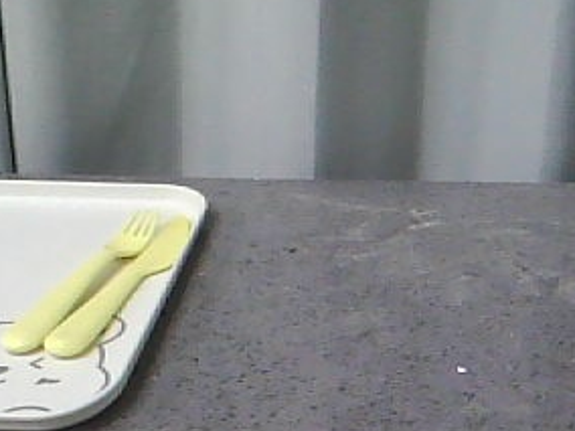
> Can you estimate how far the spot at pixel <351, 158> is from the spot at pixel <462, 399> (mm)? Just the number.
309
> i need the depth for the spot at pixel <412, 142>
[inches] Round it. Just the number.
29
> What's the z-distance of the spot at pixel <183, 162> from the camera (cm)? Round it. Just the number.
78
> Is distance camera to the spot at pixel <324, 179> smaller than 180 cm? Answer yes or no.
yes
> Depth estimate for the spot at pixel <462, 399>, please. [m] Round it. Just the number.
0.46
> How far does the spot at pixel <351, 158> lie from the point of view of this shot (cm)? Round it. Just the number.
74
